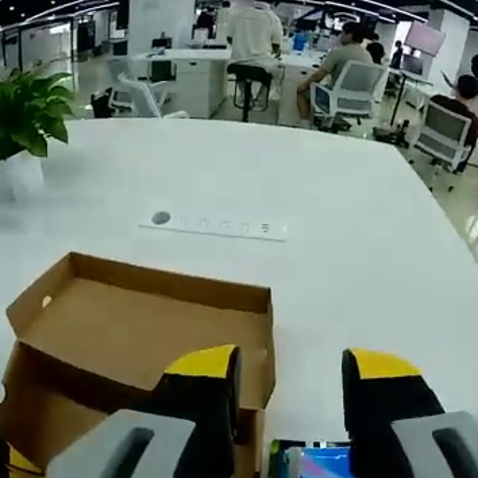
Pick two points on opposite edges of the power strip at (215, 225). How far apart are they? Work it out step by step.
Actual span ~ 28.4 cm
Edges: (146, 219), (288, 232)
Apparent span = sqrt((288 - 146)**2 + (232 - 219)**2) = 143 px
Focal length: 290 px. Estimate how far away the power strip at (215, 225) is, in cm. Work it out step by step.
Depth = focal length * actual span / apparent span = 290 * 28.4 / 143 = 57.6 cm
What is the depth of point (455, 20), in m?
3.535
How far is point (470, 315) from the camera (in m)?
0.432
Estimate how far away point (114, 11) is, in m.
3.610
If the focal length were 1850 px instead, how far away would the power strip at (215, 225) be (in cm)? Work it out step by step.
Depth = focal length * actual span / apparent span = 1850 * 28.4 / 143 = 367.4 cm
